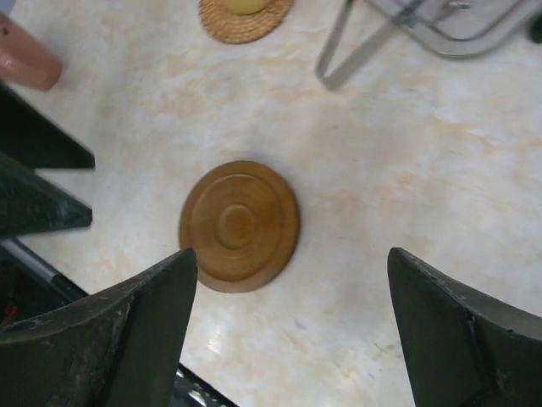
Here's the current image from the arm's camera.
Find the distance between the surface at (130, 254) and the surface at (172, 268). Measure in cm. 25.8 cm
Checking: how far is the surface at (74, 247) from my camera right now in cm? 39.2 cm
What's the additional depth of the surface at (130, 254) compared with the surface at (152, 332) in cm? 25.3 cm
Say the depth of the surface at (101, 389). Measure in cm. 7.9 cm
Estimate how far from the lens the surface at (172, 268) is. Measure in cm. 12.2 cm
Quick one: depth of the surface at (464, 147) in cm? 25.0 cm
